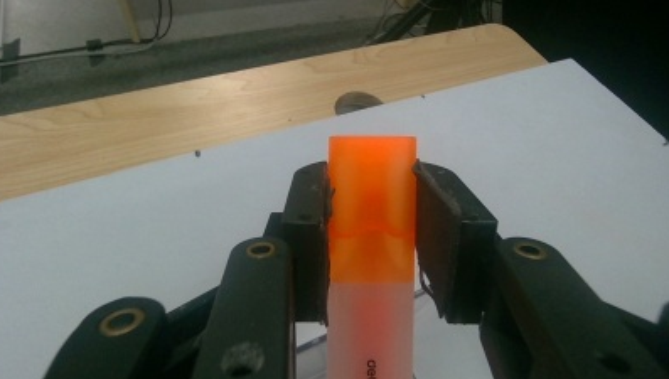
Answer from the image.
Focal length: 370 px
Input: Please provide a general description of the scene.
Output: A black mechanical gripper holds an upright item with an orange upper part and a pale, translucent lower part. Beneath it, a large white sheet covers much of a light wooden table. Cables and a grey floor are visible in the background.
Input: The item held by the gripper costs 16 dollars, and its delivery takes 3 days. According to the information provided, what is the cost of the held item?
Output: The held item costs 16 dollars.
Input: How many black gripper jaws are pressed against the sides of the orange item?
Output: Two jaws
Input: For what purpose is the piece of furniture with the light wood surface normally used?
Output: Supporting objects or work
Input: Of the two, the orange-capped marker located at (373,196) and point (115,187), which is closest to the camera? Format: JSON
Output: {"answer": "orange-capped marker located at (373,196)"}
